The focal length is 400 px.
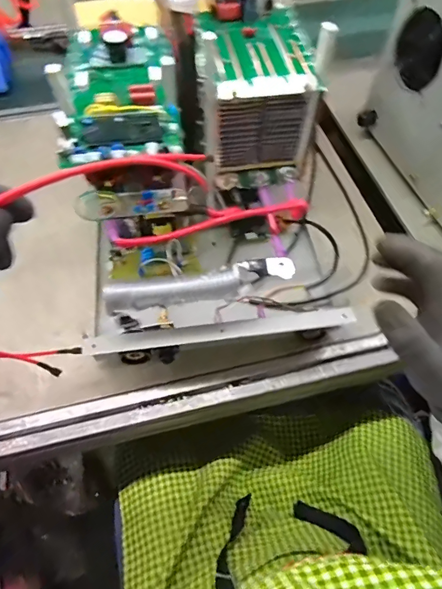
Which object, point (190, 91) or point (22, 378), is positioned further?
point (22, 378)

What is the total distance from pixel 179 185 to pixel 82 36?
213 millimetres

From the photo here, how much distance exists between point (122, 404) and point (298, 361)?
232mm

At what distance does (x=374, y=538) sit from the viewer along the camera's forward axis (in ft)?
1.750

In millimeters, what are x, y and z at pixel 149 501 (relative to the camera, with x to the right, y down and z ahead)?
(-100, 287, 583)

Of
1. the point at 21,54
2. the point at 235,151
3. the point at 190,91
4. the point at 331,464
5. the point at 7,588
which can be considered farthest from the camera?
the point at 21,54

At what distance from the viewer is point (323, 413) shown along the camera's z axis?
0.679 metres

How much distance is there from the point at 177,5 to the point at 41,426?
0.485 m

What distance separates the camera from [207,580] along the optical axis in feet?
1.573

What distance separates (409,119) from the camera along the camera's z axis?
2.061 feet

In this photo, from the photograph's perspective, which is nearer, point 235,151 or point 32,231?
point 235,151

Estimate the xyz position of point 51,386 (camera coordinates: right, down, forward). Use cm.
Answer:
(-21.6, 11.6, 51.9)

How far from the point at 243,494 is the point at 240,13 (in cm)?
66.3

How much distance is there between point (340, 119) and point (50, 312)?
0.663 meters

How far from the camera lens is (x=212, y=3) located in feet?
1.549

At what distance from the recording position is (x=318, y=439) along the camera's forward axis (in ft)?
2.236

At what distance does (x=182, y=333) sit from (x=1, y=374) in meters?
0.247

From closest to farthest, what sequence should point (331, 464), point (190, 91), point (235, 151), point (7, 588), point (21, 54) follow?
point (190, 91), point (235, 151), point (331, 464), point (7, 588), point (21, 54)

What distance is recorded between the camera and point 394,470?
593mm

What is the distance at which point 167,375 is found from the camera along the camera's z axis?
539 mm

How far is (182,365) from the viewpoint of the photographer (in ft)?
1.796

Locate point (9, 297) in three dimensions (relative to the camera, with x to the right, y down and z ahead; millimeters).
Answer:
(-296, 3, 559)
